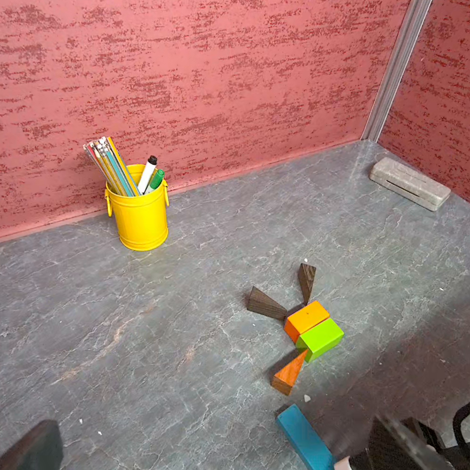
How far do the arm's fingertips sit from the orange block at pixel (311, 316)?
403 millimetres.
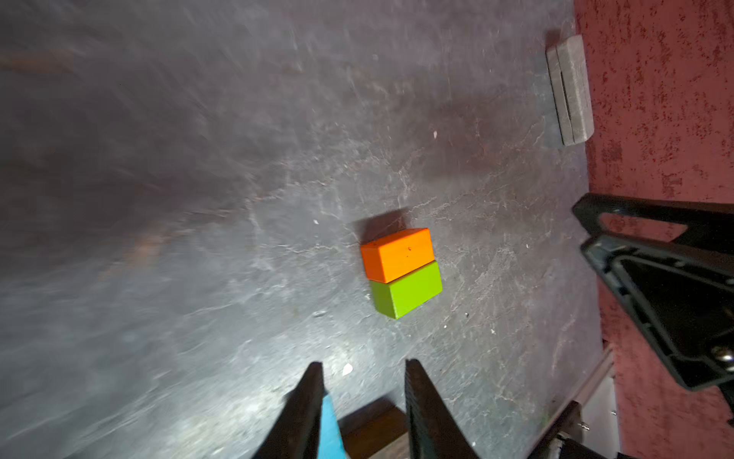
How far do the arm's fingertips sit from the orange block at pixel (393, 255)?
124 millimetres.
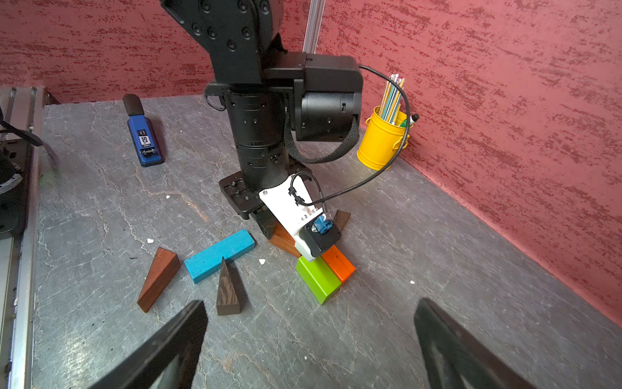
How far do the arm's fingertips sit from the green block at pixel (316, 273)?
209 millimetres.
